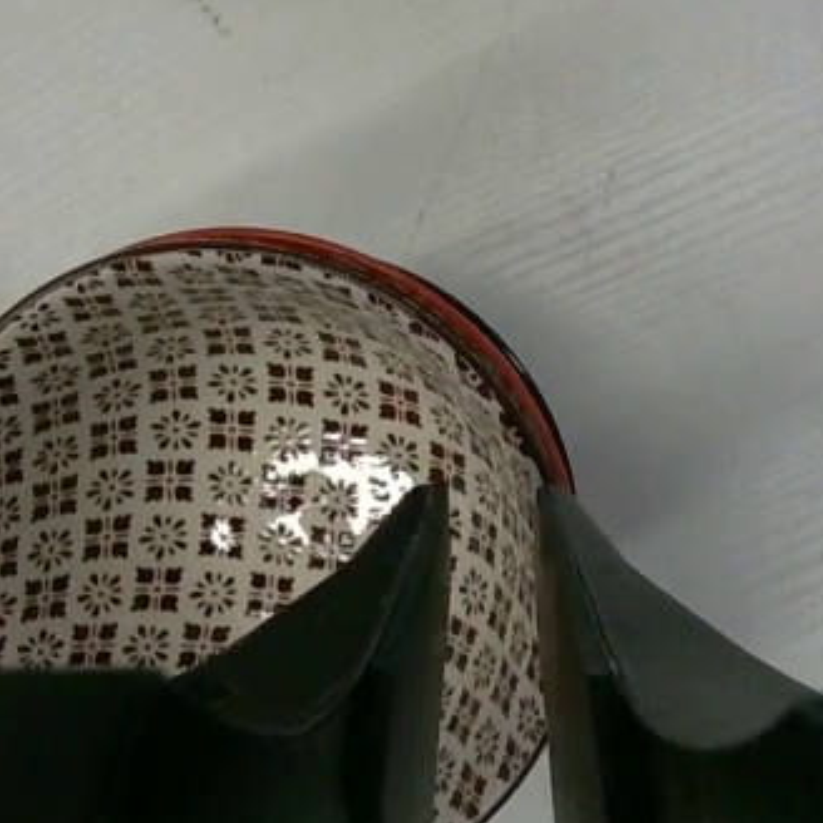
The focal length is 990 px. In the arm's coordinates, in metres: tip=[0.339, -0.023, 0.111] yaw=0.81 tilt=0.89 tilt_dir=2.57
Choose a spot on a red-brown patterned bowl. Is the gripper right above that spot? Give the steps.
Red-brown patterned bowl: at (191, 422)
Going straight down, the gripper lands at: (580, 459)
Offset right in the image ~ -0.073 m
Offset up in the image ~ 0.010 m
Image right, in the arm's axes = (cos(yaw), sin(yaw)) = (cos(0.81), sin(0.81)) = (0.689, 0.724)
Image up, in the arm's axes = (-sin(yaw), cos(yaw)) = (-0.724, 0.689)
Move = offset right * image right + offset up * image up = -0.073 * (0.689, 0.724) + 0.010 * (-0.724, 0.689) = (-0.058, -0.046) m
Goal = tip + move = (0.339, -0.023) + (-0.058, -0.046) = (0.281, -0.069) m
Distance to move = sqrt((-0.058)**2 + (-0.046)**2) = 0.074 m
Lined up (within 0.02 m)? 0.074 >= 0.02, so no
